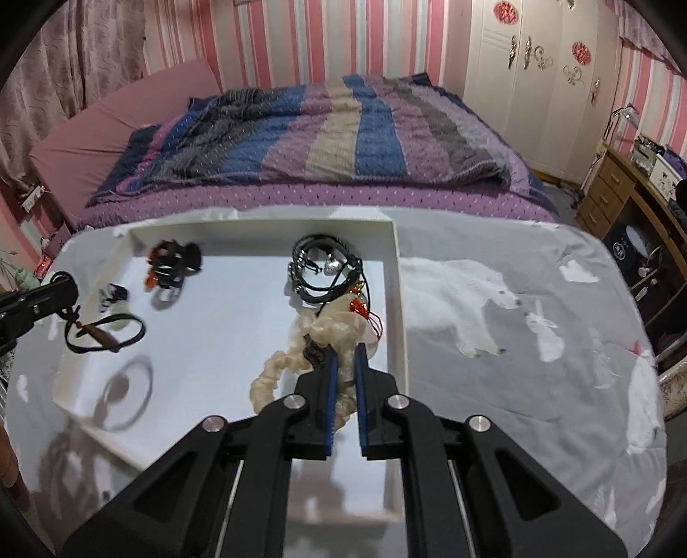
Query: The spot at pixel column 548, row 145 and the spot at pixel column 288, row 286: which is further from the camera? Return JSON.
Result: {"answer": "spot at pixel column 548, row 145"}
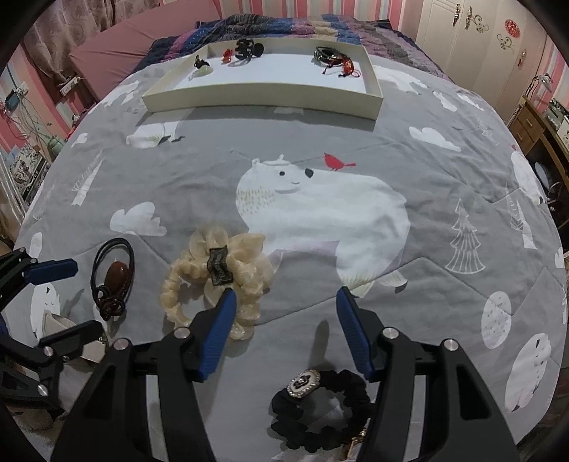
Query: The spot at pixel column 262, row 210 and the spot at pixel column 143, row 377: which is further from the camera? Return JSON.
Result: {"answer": "spot at pixel column 262, row 210"}
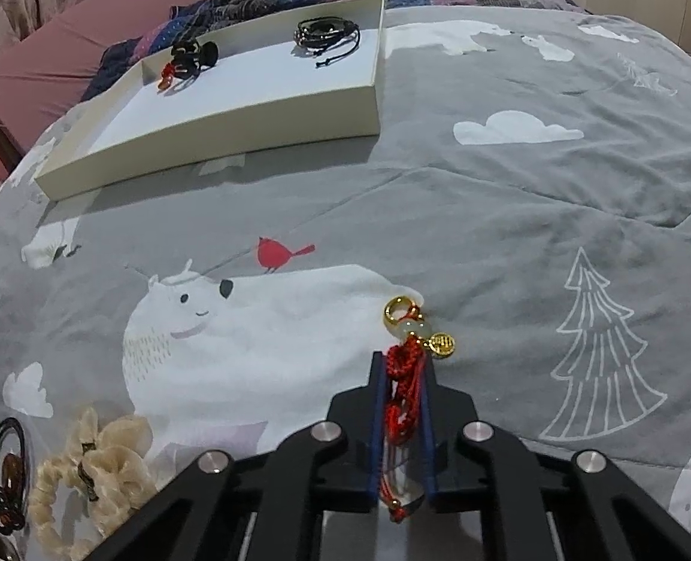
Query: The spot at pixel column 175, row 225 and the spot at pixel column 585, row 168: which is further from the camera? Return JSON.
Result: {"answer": "spot at pixel column 175, row 225"}
